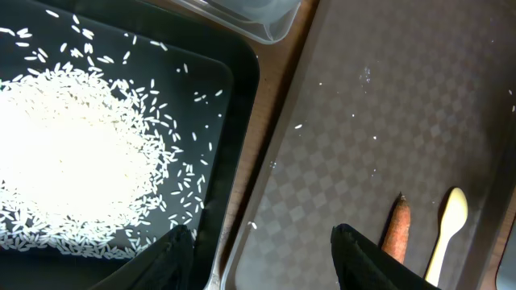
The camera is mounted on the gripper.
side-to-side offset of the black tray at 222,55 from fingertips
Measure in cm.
left: 2.7 cm
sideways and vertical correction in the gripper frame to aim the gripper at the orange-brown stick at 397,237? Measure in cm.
right: 13.4 cm, down: 11.9 cm
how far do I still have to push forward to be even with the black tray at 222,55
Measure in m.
around 0.135 m
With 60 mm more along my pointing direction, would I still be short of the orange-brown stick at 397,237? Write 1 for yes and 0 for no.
1
